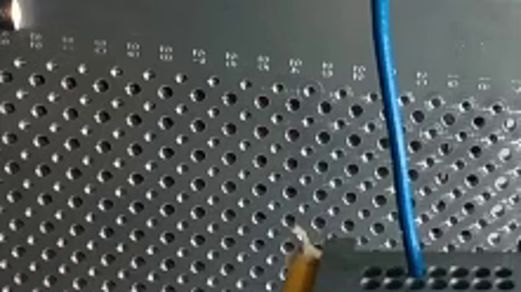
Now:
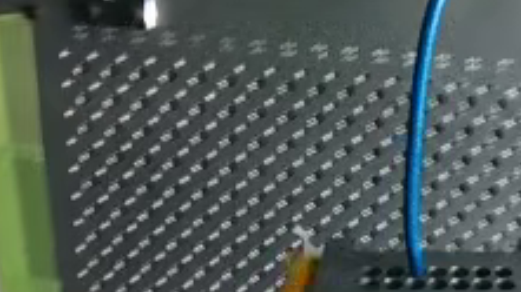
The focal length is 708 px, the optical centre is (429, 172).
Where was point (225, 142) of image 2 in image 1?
[103, 149]
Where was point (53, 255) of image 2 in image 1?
out of view
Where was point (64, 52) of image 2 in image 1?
out of view
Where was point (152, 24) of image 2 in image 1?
[19, 25]
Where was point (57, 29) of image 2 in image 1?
out of view
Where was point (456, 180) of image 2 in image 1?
[345, 188]
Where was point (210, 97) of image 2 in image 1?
[85, 102]
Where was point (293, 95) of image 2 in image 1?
[173, 101]
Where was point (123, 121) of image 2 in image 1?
out of view
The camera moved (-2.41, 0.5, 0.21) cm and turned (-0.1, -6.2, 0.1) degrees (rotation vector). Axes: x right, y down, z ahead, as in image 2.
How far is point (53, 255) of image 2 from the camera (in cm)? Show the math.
Match in image 1: out of view, so can't triangulate
Estimated depth ≈ 52.2 cm
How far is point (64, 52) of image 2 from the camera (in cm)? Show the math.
Match in image 1: out of view, so can't triangulate
Estimated depth ≈ 47.2 cm
